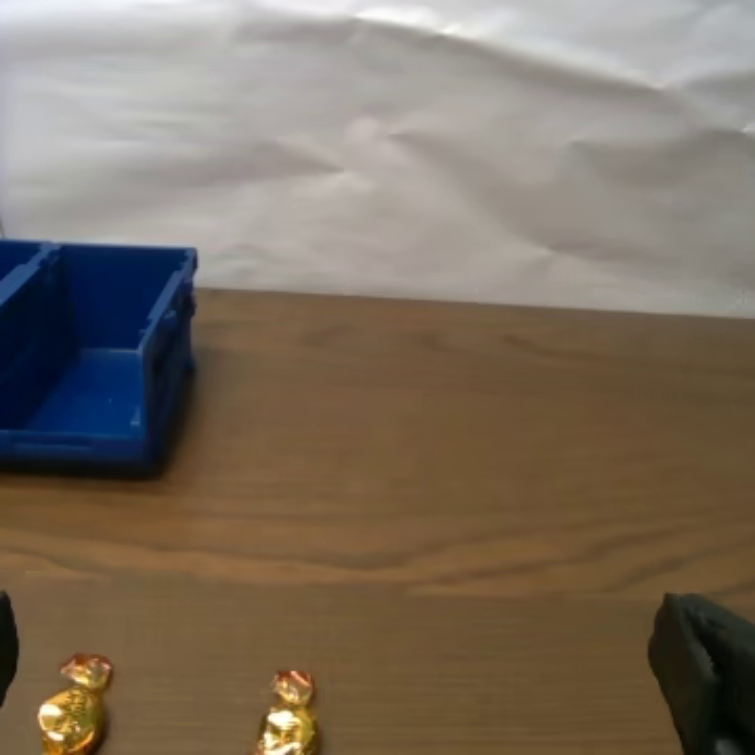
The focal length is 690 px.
Measuring x from the photo's centre, increasing to the right, is the gold candy at column 72, row 716's horizontal error negative or positive? -> negative
If this image were rotated 180 degrees, which side of the gripper would the gold candy at column 72, row 716 be on, right or left? -> right
